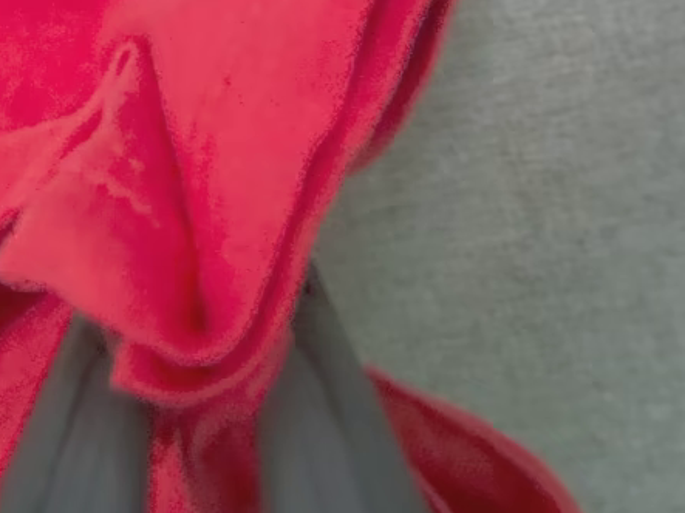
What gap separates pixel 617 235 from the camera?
5.66 inches

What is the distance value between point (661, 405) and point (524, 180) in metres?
0.043

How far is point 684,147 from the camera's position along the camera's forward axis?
144mm

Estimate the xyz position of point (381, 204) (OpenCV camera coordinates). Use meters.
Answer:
(0.007, -0.010, 0.143)

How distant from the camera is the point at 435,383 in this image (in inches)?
5.62

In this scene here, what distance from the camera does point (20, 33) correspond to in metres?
0.134

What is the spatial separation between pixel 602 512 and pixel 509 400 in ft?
0.074

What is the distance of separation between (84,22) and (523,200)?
0.086m

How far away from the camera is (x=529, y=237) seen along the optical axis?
0.470 feet

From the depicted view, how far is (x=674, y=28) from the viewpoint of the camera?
0.477 feet

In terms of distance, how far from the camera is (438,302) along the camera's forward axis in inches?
5.62

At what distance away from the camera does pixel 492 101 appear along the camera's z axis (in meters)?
0.144

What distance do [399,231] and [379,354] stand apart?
22 millimetres

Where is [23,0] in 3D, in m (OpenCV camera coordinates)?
(-0.060, -0.048, 0.131)

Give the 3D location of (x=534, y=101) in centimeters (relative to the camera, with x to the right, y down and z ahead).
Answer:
(3.4, -2.9, 14.4)

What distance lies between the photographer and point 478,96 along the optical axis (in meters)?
0.144

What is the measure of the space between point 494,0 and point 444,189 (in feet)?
0.122
